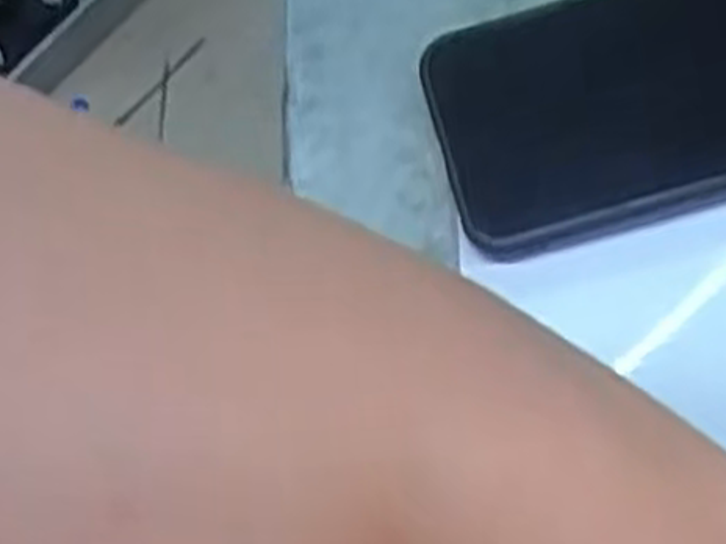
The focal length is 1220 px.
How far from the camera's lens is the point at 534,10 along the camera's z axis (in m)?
0.39

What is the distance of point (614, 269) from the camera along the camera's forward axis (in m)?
0.38

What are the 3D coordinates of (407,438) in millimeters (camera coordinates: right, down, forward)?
(6, 23, 170)

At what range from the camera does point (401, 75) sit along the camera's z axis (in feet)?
1.30

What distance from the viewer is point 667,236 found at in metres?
0.37

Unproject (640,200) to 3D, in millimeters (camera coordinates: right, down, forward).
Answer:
(84, -22, 363)

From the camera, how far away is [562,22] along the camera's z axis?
38.8cm

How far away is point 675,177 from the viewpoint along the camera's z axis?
1.185 feet

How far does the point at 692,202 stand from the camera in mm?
367

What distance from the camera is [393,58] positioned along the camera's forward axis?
398 millimetres

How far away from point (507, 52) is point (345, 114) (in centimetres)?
5.6

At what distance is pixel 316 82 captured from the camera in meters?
0.40

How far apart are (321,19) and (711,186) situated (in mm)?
137

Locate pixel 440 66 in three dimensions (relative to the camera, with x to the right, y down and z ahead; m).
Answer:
(0.025, -0.065, 0.387)
